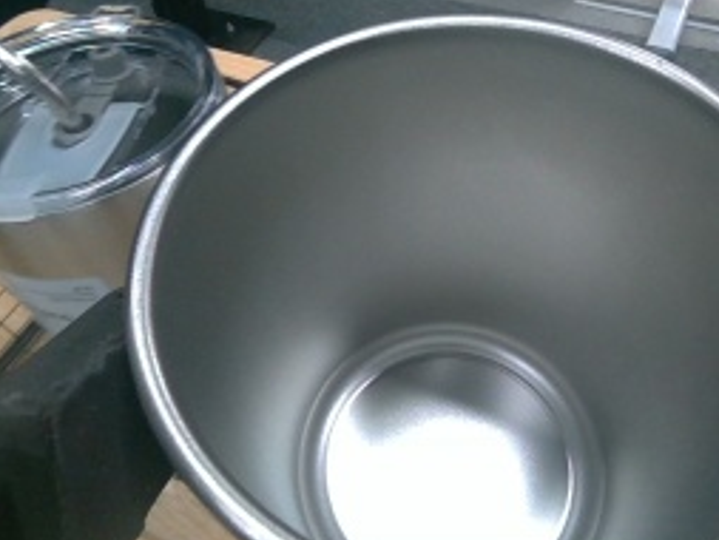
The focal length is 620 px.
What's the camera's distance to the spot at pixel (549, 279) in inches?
4.0 inches
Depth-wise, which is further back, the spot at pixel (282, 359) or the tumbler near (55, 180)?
The tumbler near (55, 180)
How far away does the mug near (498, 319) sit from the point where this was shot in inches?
4.5 inches
